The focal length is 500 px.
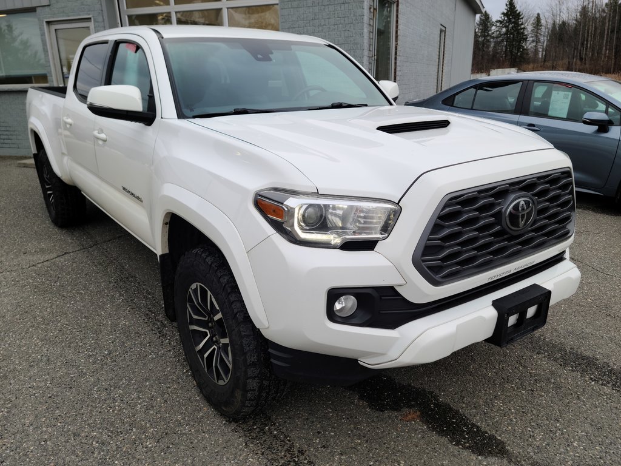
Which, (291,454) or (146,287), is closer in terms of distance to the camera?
(291,454)

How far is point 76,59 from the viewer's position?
14.2 ft

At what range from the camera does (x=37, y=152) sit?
17.0 ft

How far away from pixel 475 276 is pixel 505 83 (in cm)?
523

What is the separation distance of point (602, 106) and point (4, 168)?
915 cm

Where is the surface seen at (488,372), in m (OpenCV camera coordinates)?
(0.95, 0.75, 2.65)

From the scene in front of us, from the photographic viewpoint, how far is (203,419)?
2309mm

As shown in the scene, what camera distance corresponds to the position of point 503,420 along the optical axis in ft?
7.48

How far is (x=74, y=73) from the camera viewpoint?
4.25 meters

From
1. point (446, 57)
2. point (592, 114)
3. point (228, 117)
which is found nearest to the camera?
point (228, 117)

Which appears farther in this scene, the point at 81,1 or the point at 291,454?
the point at 81,1

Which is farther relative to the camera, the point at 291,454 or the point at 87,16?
the point at 87,16

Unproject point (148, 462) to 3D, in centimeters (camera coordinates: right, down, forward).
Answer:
(-67, 95, 206)

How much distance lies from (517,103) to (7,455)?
617 cm

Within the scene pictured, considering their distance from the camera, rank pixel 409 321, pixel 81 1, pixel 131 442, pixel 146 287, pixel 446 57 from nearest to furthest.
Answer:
pixel 409 321
pixel 131 442
pixel 146 287
pixel 81 1
pixel 446 57

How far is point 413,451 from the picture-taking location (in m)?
2.10

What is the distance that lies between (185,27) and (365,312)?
2396 mm

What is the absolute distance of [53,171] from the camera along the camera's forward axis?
15.5 ft

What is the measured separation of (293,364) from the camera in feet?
6.13

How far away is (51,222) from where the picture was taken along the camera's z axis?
5395 mm

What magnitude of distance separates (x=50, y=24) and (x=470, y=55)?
16.6 m

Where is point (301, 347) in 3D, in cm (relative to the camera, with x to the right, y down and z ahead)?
(-3, 42, 181)

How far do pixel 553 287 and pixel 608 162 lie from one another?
4.03m
